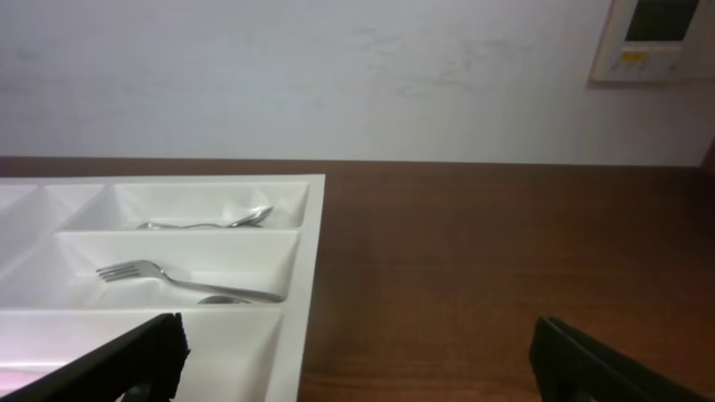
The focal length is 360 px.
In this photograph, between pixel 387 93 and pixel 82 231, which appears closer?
pixel 82 231

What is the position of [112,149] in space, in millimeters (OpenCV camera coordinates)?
(-423, -88, 629)

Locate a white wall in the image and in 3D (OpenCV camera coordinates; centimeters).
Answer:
[336,78], at (-2.8, -19.2, 57.6)

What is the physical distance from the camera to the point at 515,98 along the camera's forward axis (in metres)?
0.59

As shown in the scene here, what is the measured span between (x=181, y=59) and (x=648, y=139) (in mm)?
789

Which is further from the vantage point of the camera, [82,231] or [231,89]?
[231,89]

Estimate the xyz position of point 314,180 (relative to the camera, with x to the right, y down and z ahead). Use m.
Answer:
(-0.048, -0.023, 0.443)

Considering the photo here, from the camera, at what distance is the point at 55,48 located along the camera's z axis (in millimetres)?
559

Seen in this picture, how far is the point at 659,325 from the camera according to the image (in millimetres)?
315

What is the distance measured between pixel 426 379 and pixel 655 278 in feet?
0.92

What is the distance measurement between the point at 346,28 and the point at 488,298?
0.43 metres

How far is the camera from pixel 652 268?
383 mm

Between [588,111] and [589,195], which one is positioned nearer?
[589,195]

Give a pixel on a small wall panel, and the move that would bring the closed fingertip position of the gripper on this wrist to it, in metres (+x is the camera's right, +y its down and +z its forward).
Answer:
[659, 39], offset (0.460, -0.276, 0.446)

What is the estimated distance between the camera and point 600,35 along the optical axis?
0.55m

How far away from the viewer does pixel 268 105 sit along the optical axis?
0.59m

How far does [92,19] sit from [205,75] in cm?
17.6

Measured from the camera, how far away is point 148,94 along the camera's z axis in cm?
58.9

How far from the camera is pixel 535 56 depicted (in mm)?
560
